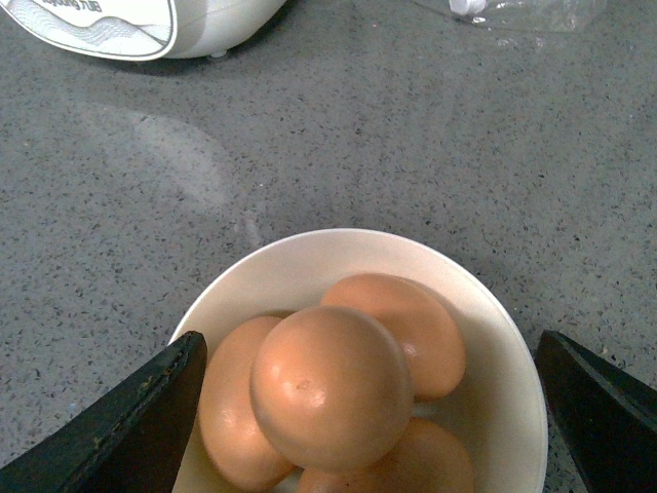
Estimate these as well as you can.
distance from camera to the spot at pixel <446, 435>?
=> approx. 124 millimetres
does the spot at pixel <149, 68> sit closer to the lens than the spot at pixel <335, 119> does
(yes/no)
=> no
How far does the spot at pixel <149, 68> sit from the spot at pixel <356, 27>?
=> approx. 163 millimetres
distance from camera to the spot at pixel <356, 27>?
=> approx. 319 millimetres
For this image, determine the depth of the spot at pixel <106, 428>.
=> approx. 68 millimetres
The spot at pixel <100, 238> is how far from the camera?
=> approx. 219 millimetres
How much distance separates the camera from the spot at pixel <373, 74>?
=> approx. 285 millimetres
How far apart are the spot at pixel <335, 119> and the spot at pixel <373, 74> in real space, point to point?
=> approx. 54 millimetres
